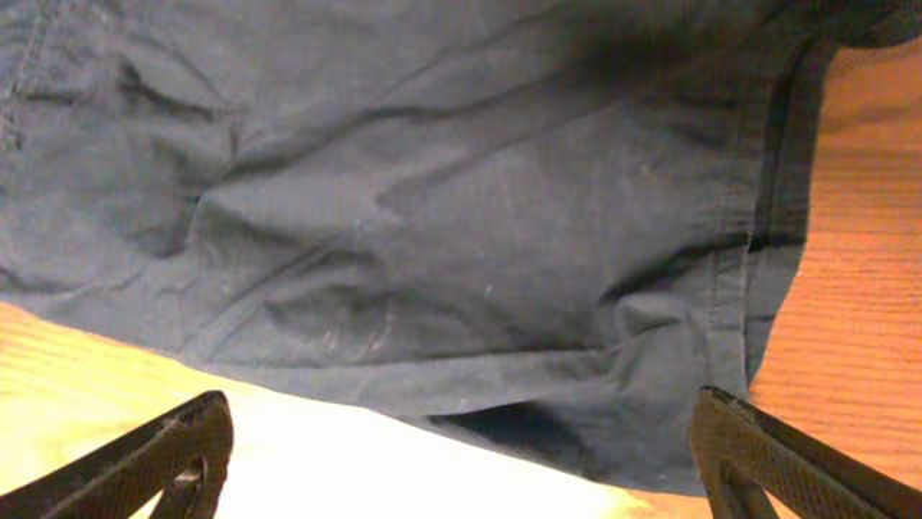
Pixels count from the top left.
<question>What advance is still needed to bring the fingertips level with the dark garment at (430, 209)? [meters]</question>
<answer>~0.153 meters.</answer>
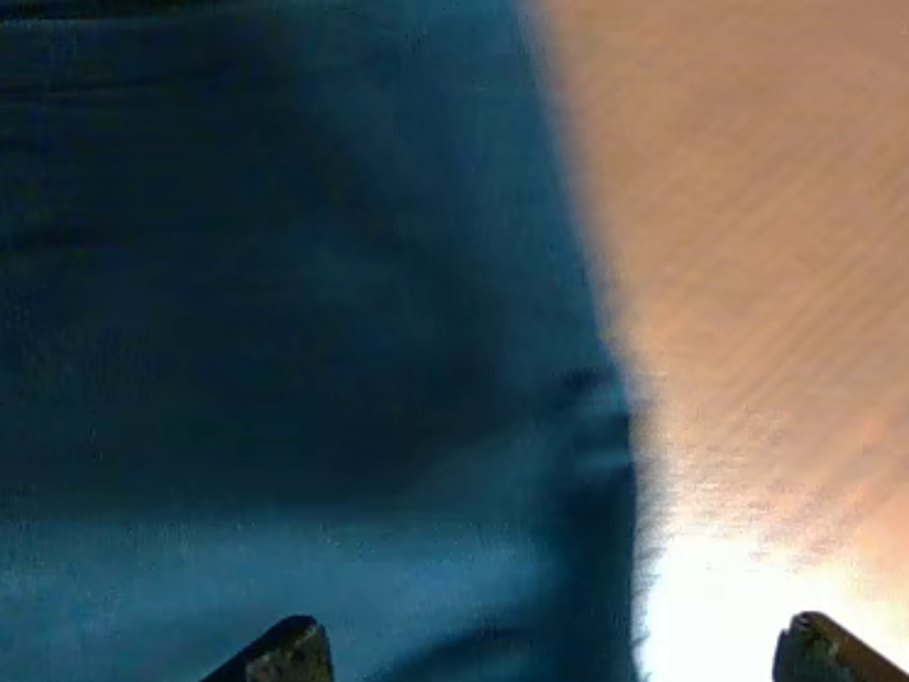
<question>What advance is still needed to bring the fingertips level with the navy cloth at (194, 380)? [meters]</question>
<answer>~0.071 meters.</answer>
